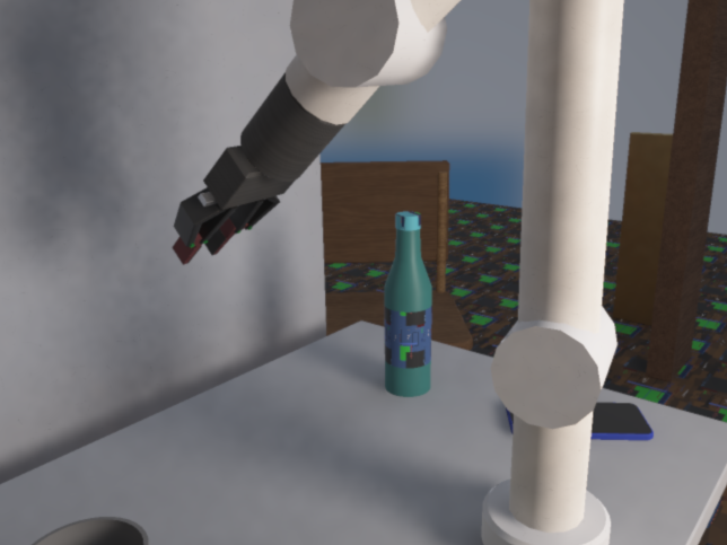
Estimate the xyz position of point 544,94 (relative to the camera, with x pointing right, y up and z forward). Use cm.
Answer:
(12.5, 12.3, 45.9)

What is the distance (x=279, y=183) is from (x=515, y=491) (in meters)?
0.336

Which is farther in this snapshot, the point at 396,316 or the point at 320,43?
the point at 396,316

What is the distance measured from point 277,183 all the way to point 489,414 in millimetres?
396

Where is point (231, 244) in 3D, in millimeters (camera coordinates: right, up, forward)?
(-192, 41, 995)

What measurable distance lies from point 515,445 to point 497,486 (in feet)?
0.252

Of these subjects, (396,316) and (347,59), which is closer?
(347,59)

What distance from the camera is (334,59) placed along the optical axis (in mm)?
459

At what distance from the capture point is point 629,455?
716 mm

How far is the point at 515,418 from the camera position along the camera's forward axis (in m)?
0.550

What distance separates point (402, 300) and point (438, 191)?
1.146 metres

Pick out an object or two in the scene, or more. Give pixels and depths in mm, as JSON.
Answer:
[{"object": "bottle", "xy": [408, 314], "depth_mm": 823}]

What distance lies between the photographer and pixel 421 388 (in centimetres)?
85.7

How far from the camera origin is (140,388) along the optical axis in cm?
91.7

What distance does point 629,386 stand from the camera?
94.08 inches

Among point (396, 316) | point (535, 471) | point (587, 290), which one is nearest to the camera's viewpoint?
point (587, 290)

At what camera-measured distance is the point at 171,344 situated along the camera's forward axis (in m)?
0.943

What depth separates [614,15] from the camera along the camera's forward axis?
1.441 feet
